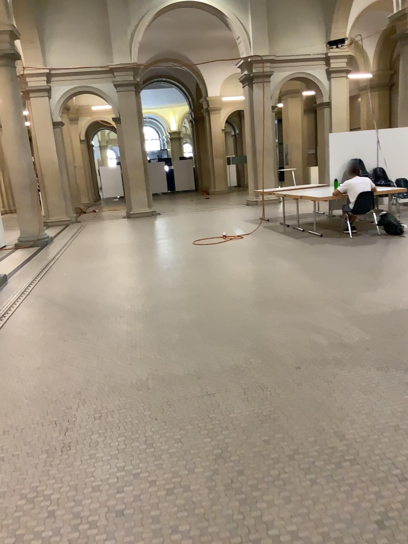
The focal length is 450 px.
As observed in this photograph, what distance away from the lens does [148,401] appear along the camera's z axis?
2967 millimetres

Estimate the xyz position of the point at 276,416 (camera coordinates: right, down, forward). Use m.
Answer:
(0.43, 0.89, 2.67)

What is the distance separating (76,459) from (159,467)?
1.56ft

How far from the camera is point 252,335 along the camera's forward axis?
12.8ft

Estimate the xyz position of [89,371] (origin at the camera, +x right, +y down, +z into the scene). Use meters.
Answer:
(-0.88, 0.82, 3.49)

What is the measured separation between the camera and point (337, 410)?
268cm

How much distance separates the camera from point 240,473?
2.21 meters

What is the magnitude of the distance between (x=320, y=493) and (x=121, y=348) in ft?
7.35

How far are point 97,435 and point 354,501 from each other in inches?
56.6

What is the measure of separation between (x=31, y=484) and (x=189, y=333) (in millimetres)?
2014

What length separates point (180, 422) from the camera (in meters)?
2.69

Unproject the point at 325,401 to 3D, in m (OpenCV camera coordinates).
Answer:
(0.75, 0.84, 2.78)

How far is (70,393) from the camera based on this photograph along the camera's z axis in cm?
318

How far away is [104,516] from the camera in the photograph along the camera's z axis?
6.62 feet

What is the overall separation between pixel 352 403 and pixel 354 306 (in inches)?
71.3

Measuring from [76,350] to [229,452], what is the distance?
6.58 ft

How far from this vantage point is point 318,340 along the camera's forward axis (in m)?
3.71

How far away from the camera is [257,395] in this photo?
115 inches
